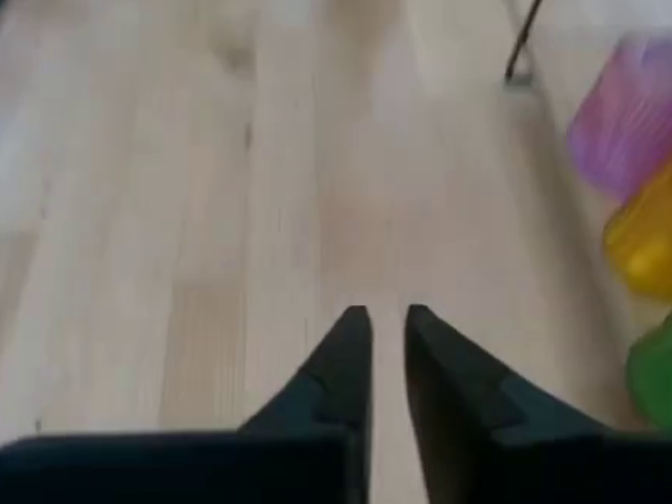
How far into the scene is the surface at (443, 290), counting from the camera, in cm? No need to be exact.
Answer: 32
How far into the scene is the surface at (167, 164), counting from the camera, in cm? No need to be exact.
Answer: 36
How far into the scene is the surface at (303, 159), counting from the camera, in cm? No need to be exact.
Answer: 37
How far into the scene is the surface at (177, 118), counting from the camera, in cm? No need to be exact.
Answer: 39
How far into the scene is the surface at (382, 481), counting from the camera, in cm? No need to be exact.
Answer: 26
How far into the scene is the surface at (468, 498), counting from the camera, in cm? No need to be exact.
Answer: 7
